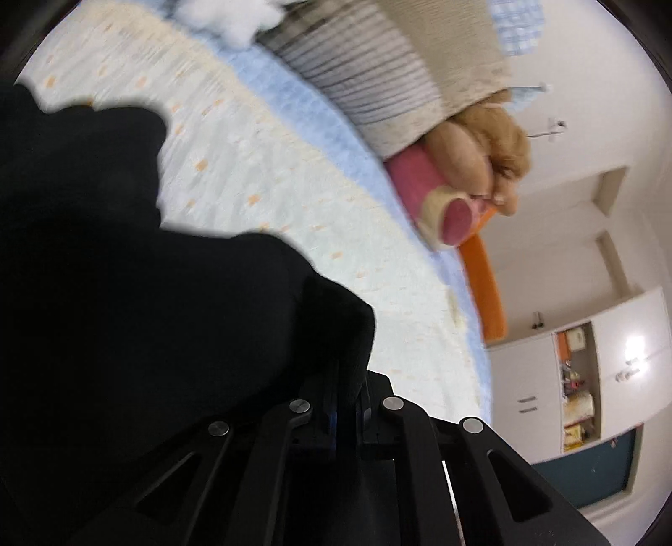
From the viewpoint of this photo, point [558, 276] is 177.3cm away.
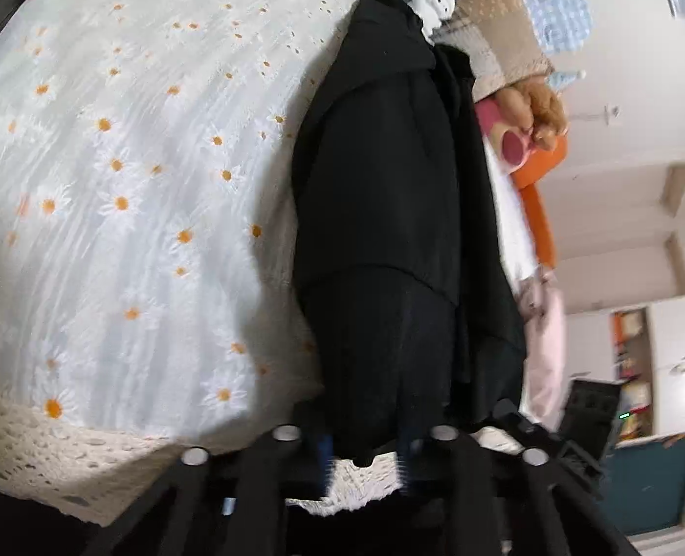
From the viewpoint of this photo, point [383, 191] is 13.4cm away.
